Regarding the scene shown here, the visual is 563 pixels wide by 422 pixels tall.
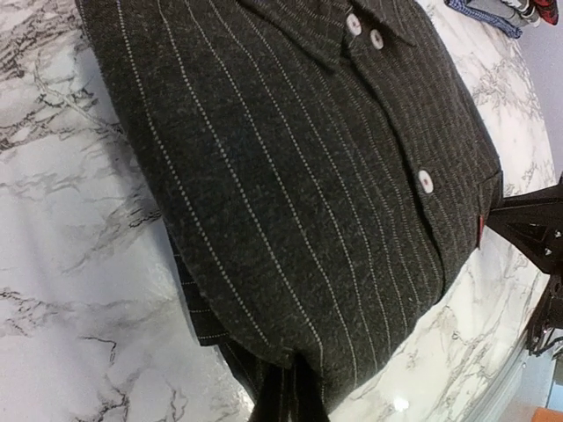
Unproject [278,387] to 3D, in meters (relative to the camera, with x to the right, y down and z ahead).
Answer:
(-0.002, 0.047, 0.073)

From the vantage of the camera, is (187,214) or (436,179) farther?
(436,179)

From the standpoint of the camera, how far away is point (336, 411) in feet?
0.507

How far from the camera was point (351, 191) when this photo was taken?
0.109m

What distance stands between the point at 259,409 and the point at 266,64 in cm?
10.8

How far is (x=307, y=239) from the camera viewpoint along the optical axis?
0.098 metres

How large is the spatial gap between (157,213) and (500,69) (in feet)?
1.460

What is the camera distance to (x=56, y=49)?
92 mm

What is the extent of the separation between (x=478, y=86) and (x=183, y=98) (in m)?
0.314

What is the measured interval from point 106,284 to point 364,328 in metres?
0.105

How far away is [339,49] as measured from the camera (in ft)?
0.377

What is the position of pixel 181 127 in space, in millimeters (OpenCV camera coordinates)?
(-31, -27, 82)

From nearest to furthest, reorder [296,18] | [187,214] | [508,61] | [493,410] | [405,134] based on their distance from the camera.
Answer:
[187,214]
[296,18]
[405,134]
[493,410]
[508,61]

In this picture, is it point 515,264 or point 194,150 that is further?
point 515,264

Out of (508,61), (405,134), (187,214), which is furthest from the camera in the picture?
(508,61)

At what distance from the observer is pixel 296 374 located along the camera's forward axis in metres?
0.079

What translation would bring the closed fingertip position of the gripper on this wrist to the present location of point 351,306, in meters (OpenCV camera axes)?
(0.023, -0.020, 0.011)

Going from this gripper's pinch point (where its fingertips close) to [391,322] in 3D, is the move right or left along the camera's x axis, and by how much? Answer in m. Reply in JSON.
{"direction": "right", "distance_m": 0.044}

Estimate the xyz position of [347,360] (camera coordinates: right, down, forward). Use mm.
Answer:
(23, 54, 102)

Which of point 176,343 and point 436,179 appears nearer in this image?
point 176,343

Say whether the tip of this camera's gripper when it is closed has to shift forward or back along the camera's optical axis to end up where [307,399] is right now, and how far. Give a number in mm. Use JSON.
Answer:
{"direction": "back", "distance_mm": 27}

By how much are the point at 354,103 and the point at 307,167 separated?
0.041 m

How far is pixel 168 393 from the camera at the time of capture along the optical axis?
0.369 ft

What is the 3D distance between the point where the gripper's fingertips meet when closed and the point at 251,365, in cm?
2.3

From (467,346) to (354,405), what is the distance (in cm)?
14.3

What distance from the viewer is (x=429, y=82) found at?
0.151m

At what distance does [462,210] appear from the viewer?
0.152 meters
